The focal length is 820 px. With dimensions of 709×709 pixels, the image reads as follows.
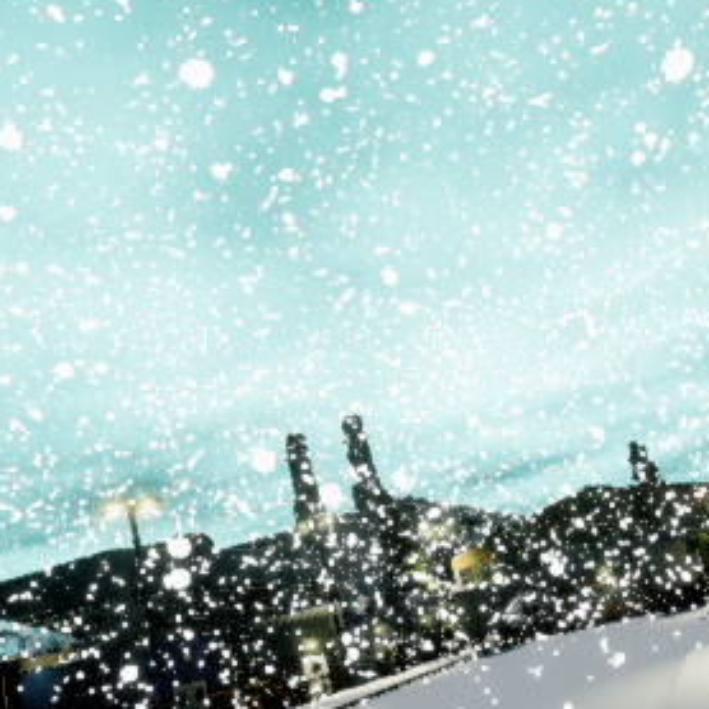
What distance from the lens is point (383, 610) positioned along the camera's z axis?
50992mm

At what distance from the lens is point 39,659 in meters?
44.2

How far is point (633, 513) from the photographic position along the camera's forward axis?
5913 centimetres

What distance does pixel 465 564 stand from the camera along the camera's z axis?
6407cm

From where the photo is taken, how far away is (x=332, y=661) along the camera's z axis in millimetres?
45369

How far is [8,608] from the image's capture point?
45.7 metres

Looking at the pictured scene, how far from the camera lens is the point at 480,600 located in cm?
4776

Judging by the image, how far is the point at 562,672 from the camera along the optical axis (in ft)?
87.5

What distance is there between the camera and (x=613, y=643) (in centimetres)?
3320
